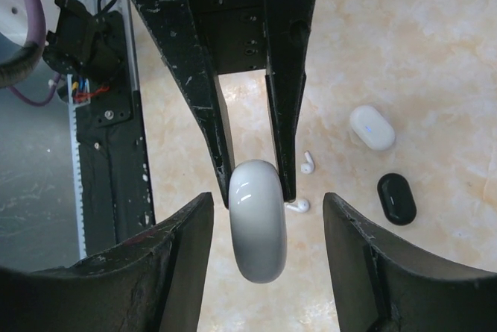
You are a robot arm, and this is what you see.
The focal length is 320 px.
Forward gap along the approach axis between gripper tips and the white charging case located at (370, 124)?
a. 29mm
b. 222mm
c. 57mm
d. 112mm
b. 222mm
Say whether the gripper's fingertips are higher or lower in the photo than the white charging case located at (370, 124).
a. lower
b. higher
a. lower
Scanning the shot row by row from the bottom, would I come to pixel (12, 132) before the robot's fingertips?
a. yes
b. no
b. no
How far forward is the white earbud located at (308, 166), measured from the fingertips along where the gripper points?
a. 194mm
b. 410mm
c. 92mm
a. 194mm
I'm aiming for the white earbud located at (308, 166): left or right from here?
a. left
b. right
b. right
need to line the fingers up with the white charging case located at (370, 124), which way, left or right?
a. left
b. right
b. right
